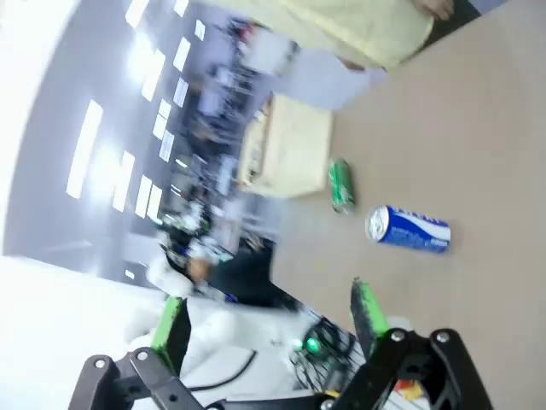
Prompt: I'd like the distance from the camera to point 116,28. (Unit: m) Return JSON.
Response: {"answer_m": 2.64}

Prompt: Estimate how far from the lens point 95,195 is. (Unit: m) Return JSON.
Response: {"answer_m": 3.29}

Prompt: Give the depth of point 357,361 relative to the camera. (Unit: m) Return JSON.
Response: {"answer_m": 0.77}

